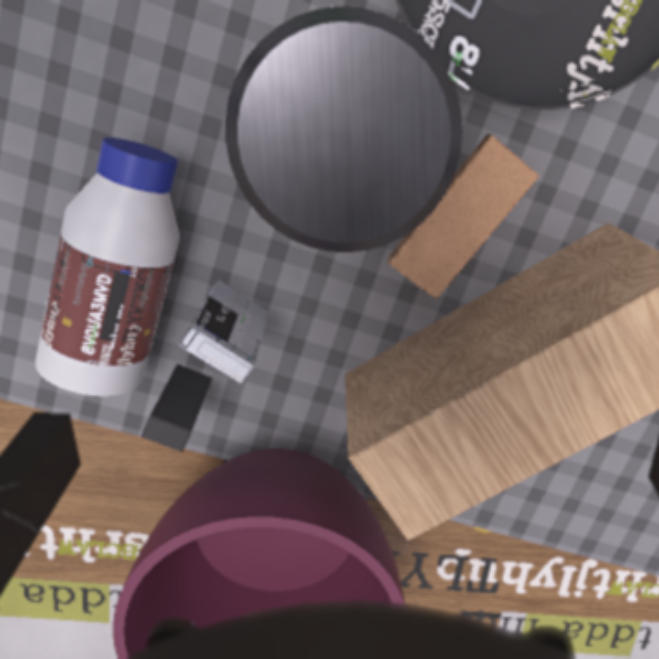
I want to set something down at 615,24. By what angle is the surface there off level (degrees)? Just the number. 30
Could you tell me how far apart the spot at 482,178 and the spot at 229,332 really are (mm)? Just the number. 130
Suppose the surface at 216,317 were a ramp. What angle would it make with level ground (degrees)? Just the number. 90
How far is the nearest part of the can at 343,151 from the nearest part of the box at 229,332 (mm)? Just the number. 63
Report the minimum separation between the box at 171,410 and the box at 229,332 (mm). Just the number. 36
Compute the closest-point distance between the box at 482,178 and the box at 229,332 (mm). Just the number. 63
